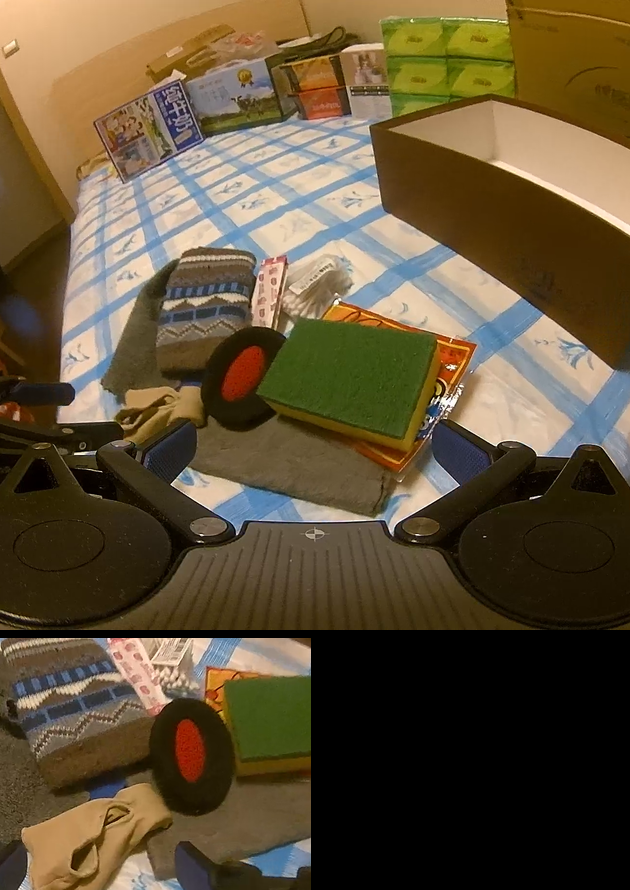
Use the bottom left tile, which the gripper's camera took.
The depth at point (278, 826) is 24.6 cm.
The estimated depth of point (272, 707) from the camera is 25.5 cm.
The depth at point (277, 852) is 24.4 cm.
The direct distance between point (70, 759) and point (43, 811) works out to 4.1 cm.
As the crow flies, point (101, 783) to point (278, 826) is 13.3 cm.
Measured point to point, point (87, 719) and point (272, 707) are 13.8 cm apart.
